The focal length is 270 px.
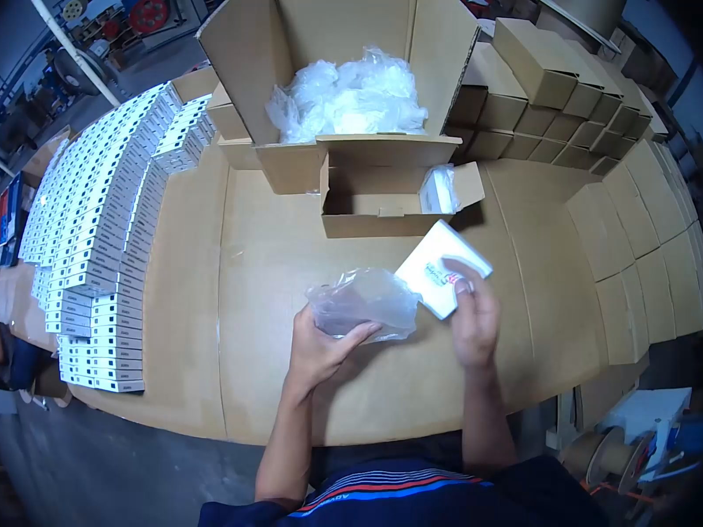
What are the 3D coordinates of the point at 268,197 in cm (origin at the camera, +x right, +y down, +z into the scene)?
(-17.8, -14.2, 55.1)

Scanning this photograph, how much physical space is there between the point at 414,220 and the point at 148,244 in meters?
0.570

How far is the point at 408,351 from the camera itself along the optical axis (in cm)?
43.2

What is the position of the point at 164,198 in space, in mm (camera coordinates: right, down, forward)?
(-459, -163, 539)

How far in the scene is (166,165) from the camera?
52.6cm

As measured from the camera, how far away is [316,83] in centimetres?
44.8

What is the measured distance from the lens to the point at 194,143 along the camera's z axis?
528 mm

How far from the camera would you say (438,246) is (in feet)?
0.989

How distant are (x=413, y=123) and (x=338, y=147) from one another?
0.174 metres

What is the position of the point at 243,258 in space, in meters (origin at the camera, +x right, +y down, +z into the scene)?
(-0.213, -0.010, 0.507)

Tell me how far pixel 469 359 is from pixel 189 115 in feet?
2.431

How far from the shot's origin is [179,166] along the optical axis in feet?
1.774

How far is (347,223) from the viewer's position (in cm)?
44.1

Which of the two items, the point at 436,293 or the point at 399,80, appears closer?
the point at 436,293

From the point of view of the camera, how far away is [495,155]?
54.7 cm

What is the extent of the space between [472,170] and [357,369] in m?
0.382

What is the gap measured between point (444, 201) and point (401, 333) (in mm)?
225

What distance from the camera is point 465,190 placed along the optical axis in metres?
0.397

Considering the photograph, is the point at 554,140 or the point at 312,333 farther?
the point at 554,140

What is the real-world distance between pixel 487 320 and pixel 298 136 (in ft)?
1.365
